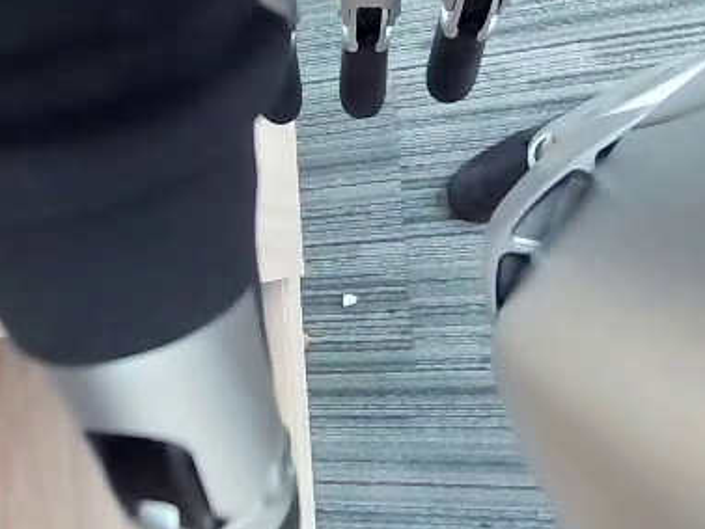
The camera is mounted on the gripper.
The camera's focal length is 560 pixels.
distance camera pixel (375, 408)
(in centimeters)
About 60.1 centimeters

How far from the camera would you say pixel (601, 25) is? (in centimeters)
About 55.4 centimeters

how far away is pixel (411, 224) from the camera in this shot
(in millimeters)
About 589 millimeters

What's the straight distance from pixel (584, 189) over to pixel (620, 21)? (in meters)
About 0.492 meters

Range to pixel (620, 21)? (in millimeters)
About 552 millimeters

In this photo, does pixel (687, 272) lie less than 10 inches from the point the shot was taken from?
Yep

